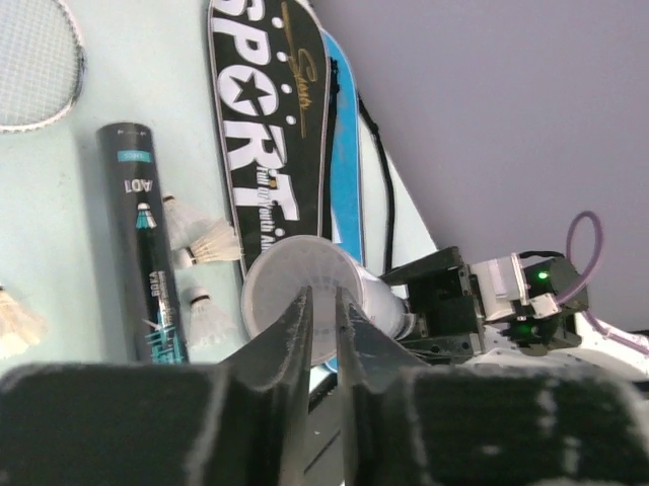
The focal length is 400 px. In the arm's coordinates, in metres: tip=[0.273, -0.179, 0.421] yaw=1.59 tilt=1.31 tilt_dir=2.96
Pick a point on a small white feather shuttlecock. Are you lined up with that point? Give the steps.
Small white feather shuttlecock: pixel (23, 328)
Going straight down, the gripper lands at: (117, 363)
Gap right in the image: about -0.096 m
Gap up in the image: about 0.031 m
Image right, in the arm's axes = (cos(yaw), sin(yaw)) = (cos(1.59), sin(1.59)) = (-0.019, 1.000)
Image up, in the arm's axes = (-sin(yaw), cos(yaw)) = (-1.000, -0.019)
Move = gap right * image right + gap up * image up = -0.096 * (-0.019, 1.000) + 0.031 * (-1.000, -0.019) = (-0.029, -0.097) m
Target = tip + move = (0.273, -0.179) + (-0.029, -0.097) = (0.244, -0.276) m
Length of the move = sqrt((-0.029)^2 + (-0.097)^2) = 0.101 m
Lined up (within 0.02 m)? 0.101 >= 0.02, so no
